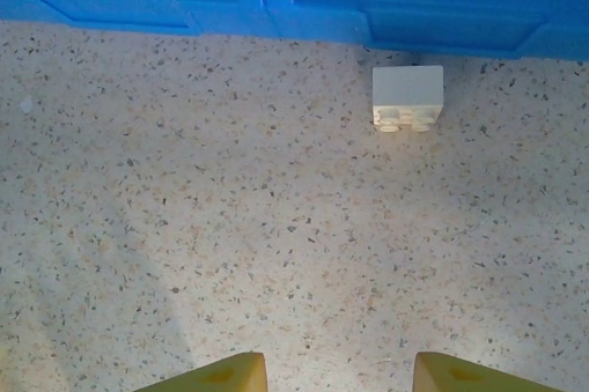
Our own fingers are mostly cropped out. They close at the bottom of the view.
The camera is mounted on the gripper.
**Question:** How far is the white brick from my fingertips, in cm?
**Answer:** about 14.3 cm

